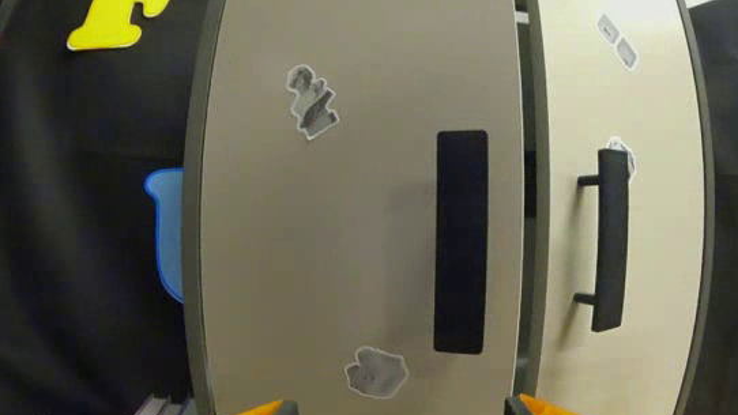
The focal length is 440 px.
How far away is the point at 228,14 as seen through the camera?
1.144ft

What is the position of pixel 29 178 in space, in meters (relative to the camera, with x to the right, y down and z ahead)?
(-0.709, -0.063, 0.703)

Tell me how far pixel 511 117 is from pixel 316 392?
0.283 meters

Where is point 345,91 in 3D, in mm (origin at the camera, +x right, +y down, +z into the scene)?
(-19, -99, 317)

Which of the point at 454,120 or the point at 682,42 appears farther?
the point at 682,42

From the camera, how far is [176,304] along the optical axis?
2.621 feet

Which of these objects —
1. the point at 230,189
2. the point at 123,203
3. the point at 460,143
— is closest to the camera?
the point at 460,143

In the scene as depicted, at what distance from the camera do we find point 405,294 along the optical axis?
30.4 cm

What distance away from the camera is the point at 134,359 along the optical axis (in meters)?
0.770

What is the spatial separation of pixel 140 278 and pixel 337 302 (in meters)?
0.641

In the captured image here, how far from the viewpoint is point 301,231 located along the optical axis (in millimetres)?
325

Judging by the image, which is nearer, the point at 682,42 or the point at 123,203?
the point at 682,42

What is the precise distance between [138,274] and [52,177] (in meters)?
0.294

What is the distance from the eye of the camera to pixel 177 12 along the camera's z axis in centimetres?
78.7

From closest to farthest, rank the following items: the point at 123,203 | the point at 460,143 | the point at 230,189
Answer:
the point at 460,143 < the point at 230,189 < the point at 123,203

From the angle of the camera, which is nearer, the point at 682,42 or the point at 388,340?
the point at 388,340

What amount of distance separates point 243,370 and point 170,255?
54.1cm

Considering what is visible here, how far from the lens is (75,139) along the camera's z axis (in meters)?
0.738

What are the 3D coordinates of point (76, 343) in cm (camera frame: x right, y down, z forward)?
(-62.5, 32.6, 73.3)

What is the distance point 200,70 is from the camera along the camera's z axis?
353mm

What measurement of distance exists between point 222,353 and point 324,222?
0.534 ft

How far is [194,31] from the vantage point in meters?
0.798

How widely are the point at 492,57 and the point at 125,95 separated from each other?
0.770 meters
